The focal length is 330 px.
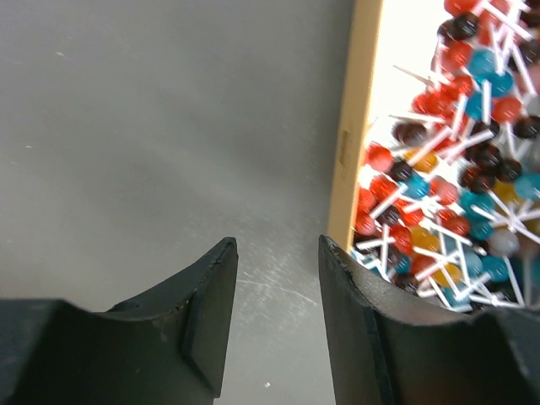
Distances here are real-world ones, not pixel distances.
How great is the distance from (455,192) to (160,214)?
7.00 inches

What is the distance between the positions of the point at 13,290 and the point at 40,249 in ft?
0.128

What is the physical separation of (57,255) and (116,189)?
0.207ft

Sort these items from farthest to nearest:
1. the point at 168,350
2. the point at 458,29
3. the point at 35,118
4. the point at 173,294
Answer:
the point at 35,118, the point at 458,29, the point at 173,294, the point at 168,350

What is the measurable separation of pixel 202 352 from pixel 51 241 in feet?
0.578

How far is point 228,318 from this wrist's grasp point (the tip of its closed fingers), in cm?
3.8

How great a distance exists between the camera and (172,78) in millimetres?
183

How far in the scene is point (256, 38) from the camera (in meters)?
0.178

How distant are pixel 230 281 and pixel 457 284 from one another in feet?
0.457

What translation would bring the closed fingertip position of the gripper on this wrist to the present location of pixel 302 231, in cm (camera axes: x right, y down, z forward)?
(1.7, -0.1, 6.0)

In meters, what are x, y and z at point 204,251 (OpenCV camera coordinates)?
(-0.045, 0.031, 0.213)

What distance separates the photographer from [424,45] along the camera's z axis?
17.8cm

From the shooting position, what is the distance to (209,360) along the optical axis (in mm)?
95

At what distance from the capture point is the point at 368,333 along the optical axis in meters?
0.067

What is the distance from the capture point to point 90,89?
18.5cm

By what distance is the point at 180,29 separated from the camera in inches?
6.94

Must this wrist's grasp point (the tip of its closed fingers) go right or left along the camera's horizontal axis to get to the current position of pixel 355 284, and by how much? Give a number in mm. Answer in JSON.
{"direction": "right", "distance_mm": 21}

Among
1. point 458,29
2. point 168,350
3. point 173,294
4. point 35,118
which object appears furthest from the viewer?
point 35,118

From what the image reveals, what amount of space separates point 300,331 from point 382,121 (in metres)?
0.150

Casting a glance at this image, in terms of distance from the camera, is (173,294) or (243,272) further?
(243,272)

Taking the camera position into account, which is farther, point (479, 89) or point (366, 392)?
point (479, 89)

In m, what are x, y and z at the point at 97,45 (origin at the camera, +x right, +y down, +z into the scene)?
(-0.097, -0.086, 0.178)

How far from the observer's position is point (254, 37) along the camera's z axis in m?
0.178

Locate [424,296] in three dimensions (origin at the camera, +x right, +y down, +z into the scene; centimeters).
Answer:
(9.0, 5.6, 19.6)

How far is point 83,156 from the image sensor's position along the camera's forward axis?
7.69 inches

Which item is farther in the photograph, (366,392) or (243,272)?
(243,272)

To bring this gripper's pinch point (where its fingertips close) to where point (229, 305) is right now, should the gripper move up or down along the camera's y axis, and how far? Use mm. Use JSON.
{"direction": "down", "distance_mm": 22}
